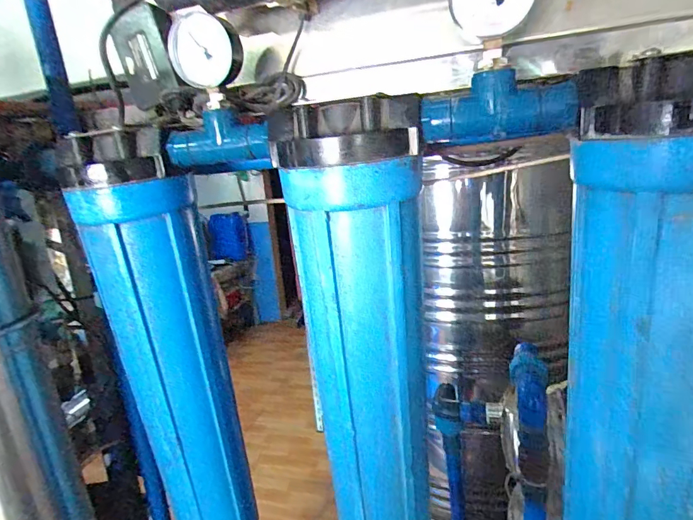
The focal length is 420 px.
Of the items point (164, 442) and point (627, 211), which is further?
point (164, 442)

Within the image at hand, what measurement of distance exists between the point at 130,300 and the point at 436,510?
4.373 feet

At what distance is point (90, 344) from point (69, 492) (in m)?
0.216

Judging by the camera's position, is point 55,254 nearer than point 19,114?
No

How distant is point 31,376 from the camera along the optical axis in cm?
45.5

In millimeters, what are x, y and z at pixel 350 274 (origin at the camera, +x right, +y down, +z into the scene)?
(4, 12, 359)

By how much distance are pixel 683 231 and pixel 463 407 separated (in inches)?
44.08

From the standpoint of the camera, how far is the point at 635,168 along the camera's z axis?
0.285 meters

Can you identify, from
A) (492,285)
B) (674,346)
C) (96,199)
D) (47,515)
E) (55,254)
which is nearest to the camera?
(674,346)

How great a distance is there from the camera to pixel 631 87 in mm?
289

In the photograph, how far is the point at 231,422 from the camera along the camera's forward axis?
55.1 centimetres

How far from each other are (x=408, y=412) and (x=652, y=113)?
1.023 feet

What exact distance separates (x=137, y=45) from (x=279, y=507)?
1.982m

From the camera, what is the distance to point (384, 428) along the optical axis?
0.409 m

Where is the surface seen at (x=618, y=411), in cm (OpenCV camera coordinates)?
(21.7, 12.1, 34.1)

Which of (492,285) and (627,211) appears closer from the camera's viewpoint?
(627,211)

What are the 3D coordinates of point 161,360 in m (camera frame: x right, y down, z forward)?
(-0.208, 0.113, 0.469)

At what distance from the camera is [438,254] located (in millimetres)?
1243

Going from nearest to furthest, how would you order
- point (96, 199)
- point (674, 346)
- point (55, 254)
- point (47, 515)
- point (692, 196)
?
point (692, 196) < point (674, 346) < point (96, 199) < point (47, 515) < point (55, 254)

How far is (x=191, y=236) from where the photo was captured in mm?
469

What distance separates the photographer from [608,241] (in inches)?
12.41

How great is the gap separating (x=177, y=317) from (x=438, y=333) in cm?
108.2

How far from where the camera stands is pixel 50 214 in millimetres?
599
